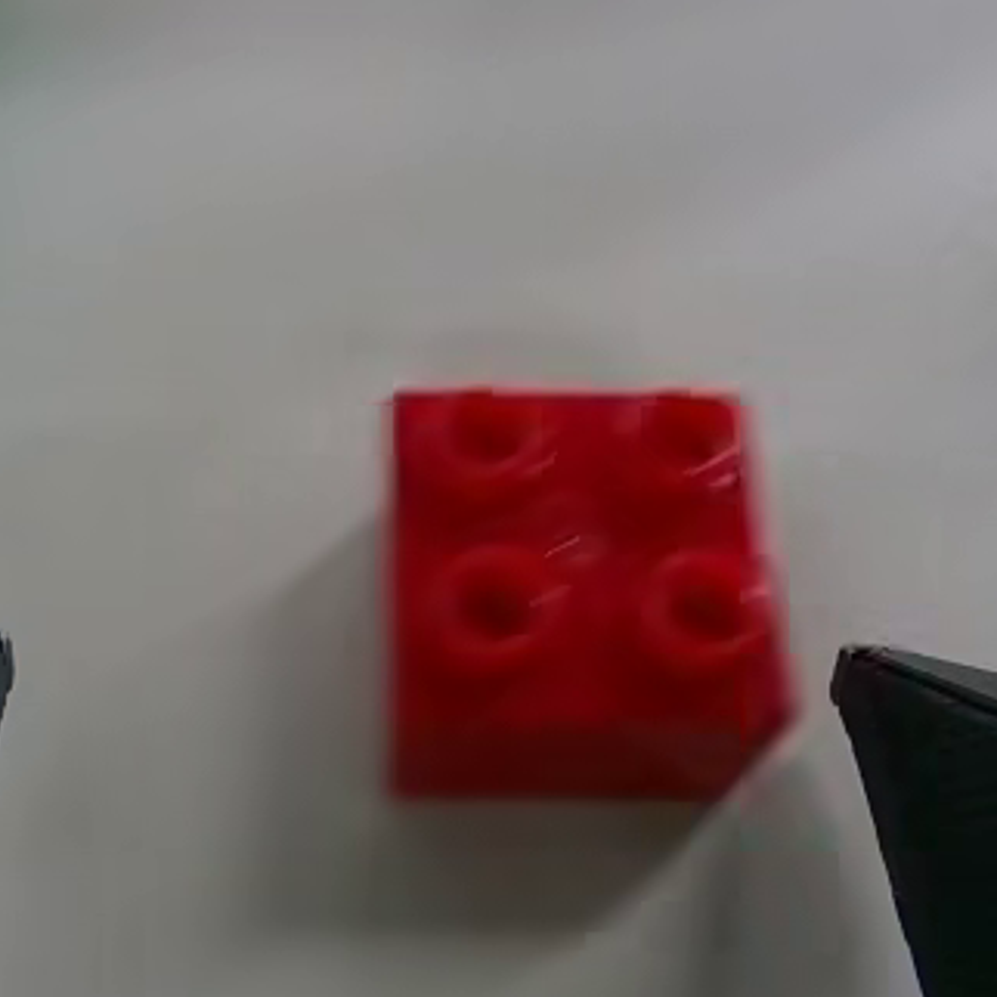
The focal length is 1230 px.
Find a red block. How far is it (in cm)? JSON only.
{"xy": [580, 602], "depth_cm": 10.3}
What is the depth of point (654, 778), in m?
0.110
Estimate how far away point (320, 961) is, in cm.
10.9
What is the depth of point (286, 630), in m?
0.124
